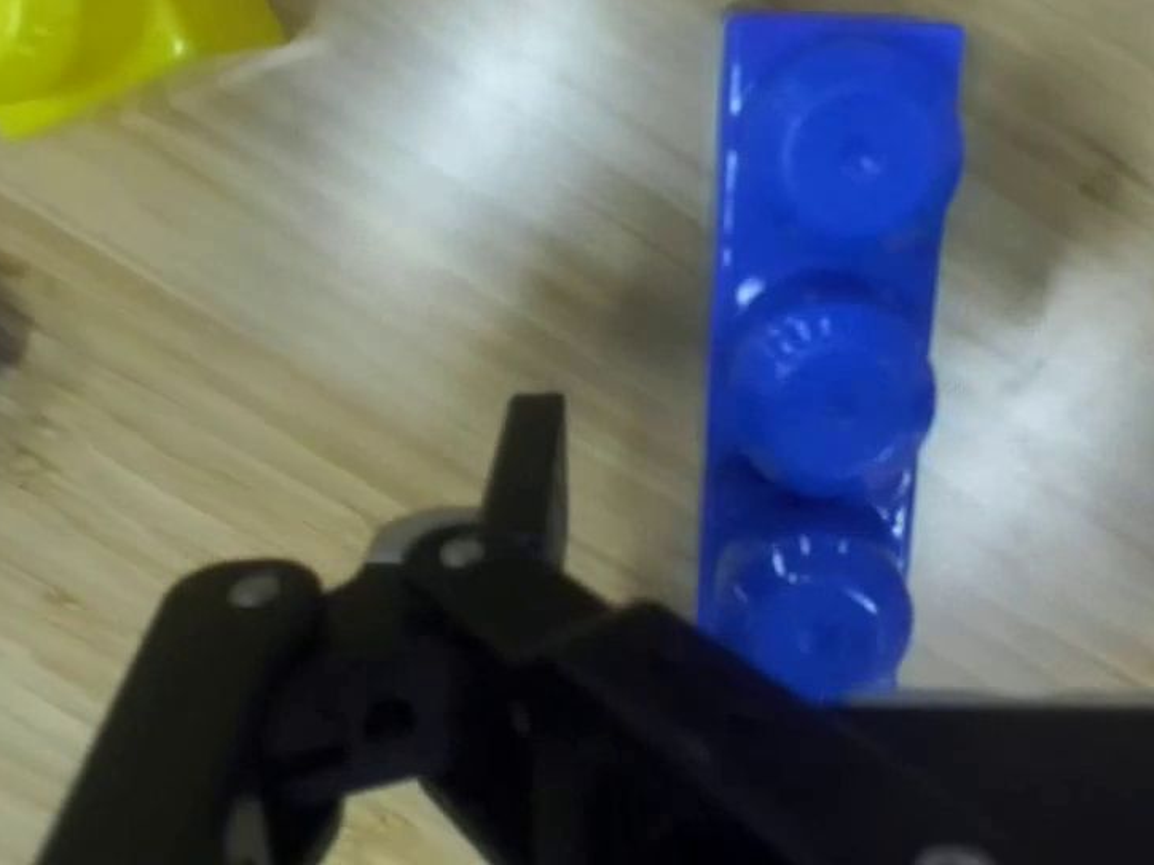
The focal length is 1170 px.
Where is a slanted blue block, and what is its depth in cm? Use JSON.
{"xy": [839, 166], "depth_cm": 14.0}
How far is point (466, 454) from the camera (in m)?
0.214
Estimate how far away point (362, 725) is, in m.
0.113
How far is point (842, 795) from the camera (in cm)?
7.5
